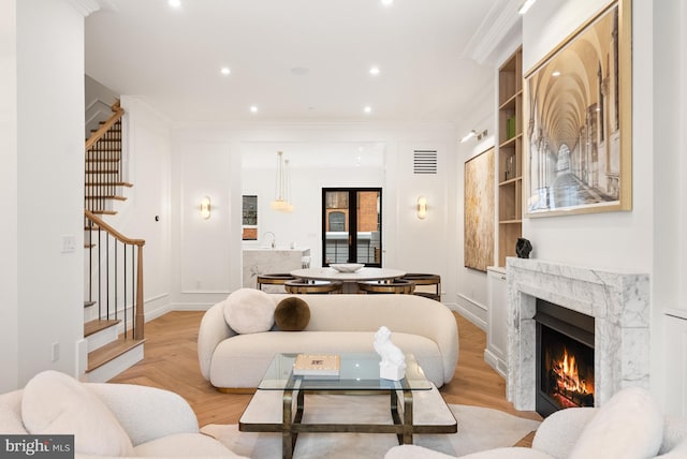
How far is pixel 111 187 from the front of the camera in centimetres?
566

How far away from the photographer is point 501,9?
3.45 metres

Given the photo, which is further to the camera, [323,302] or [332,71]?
[332,71]

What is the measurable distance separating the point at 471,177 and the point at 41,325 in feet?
17.0

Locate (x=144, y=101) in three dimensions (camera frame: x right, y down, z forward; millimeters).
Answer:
(-2743, -1767, 5887)

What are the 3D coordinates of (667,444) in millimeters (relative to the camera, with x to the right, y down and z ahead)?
(882, 586, 1164)

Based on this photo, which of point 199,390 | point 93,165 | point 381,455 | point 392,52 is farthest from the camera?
point 93,165

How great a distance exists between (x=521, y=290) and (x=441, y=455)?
186 cm

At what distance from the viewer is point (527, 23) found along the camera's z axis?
3.20 meters

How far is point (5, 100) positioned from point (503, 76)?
4046 mm

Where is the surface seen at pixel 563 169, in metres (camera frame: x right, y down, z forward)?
(1.35, -0.37, 2.62)

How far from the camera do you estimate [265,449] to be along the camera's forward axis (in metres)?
2.45

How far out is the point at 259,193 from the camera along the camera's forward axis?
11.1 meters

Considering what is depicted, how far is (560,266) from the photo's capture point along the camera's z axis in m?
2.48

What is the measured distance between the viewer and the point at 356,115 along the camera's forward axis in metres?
6.53

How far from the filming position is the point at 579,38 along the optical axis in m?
2.45

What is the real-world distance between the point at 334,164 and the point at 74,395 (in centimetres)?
968

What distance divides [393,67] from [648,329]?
3.60 meters

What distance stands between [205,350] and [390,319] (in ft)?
5.27

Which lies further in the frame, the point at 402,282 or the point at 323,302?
the point at 402,282

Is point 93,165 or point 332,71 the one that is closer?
point 332,71

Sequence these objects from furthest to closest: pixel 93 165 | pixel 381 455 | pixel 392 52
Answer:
pixel 93 165 → pixel 392 52 → pixel 381 455

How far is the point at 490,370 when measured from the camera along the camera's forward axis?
3951 millimetres
